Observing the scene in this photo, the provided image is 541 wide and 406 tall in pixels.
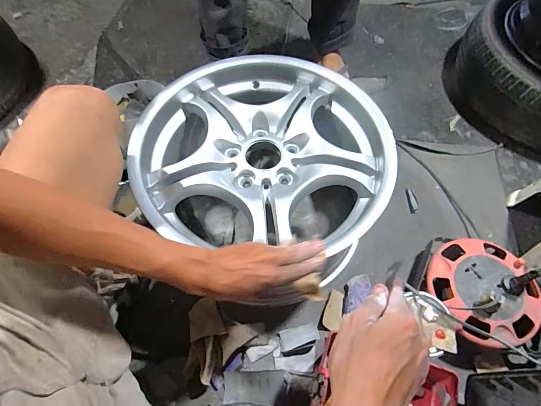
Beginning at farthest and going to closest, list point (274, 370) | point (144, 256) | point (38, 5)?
point (38, 5)
point (274, 370)
point (144, 256)

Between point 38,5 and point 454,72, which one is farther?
point 38,5

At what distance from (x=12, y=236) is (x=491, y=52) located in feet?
3.245

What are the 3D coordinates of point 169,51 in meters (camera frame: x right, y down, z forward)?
(-0.313, -0.466, 1.055)

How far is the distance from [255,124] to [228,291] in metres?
0.353

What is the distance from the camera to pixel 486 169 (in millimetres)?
822

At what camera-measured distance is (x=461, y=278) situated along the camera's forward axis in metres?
0.613

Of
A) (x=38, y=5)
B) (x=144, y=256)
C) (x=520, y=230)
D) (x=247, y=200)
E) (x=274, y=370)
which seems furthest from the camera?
(x=38, y=5)

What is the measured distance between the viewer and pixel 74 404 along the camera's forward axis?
12.74 inches

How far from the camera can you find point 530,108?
0.777m

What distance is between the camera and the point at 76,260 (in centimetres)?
34.3

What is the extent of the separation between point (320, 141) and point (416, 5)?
86.5cm

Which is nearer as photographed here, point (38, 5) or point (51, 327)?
point (51, 327)

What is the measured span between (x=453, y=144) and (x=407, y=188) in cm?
18.5

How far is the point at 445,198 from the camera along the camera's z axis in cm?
79.0

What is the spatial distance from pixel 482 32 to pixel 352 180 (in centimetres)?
62.7

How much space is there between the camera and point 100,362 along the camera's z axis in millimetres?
418

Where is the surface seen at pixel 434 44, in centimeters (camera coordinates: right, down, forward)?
(50.5, -48.7, 105.4)

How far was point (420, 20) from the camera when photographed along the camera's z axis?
1.111 m

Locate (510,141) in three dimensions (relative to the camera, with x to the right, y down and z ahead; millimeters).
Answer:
(606, -156, 864)

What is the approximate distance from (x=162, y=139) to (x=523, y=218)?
2.571 ft

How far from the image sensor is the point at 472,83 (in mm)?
896
